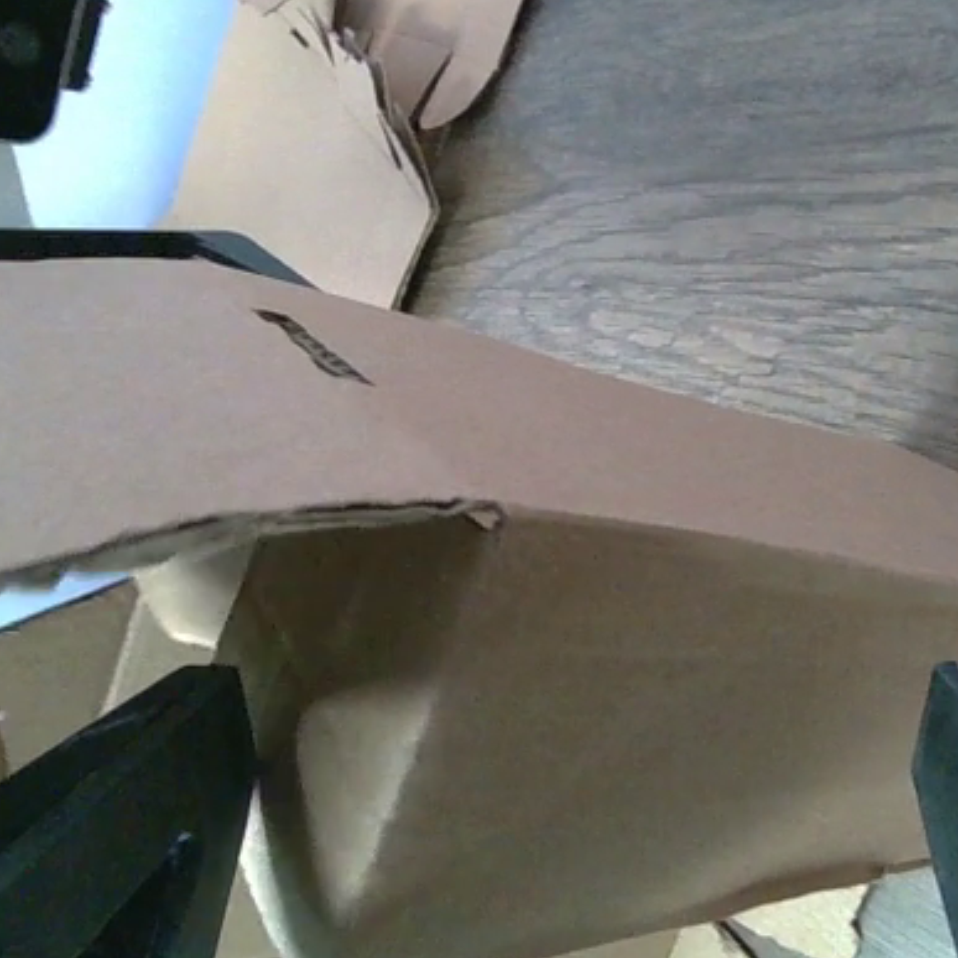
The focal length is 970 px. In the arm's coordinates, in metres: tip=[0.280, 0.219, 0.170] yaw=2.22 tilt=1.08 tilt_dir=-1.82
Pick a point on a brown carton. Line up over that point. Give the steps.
Brown carton: pixel (533, 578)
Going straight down, the gripper lands at: (585, 722)
Error right in the image ≈ 0.009 m (measured in the arm's xy plane; from this camera angle, the point appears left of the landing spot)
Error up in the image ≈ 0.013 m
Image right, in the arm's axes = (cos(yaw), sin(yaw)) = (cos(2.22), sin(2.22)) = (-0.605, 0.797)
Image up, in the arm's axes = (-sin(yaw), cos(yaw)) = (-0.797, -0.605)
Move = error right · image right + error up · image up = 0.009 · (-0.605, 0.797) + 0.013 · (-0.797, -0.605) = (-0.016, -0.001) m
Target = tip + move = (0.280, 0.219) + (-0.016, -0.001) = (0.264, 0.218) m
Distance to move = √((-0.016)² + (-0.001)²) = 0.016 m
Already lined up (within 0.02 m)? 0.016 < 0.02, so yes
